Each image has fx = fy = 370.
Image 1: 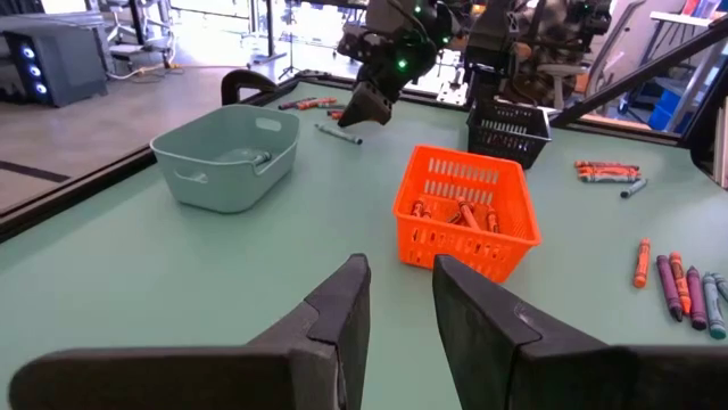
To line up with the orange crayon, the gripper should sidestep right.
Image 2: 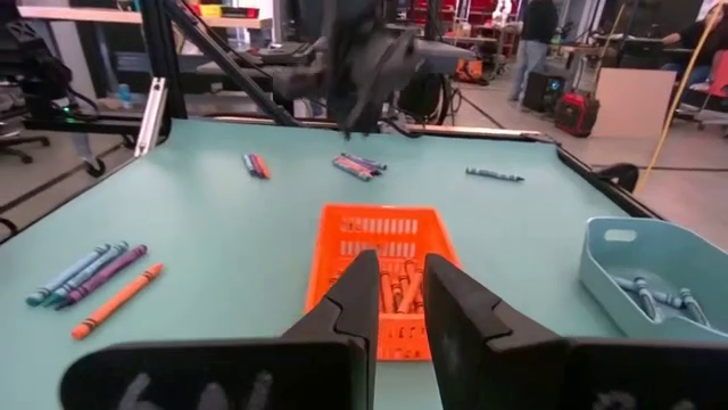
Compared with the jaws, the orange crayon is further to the left in the image.
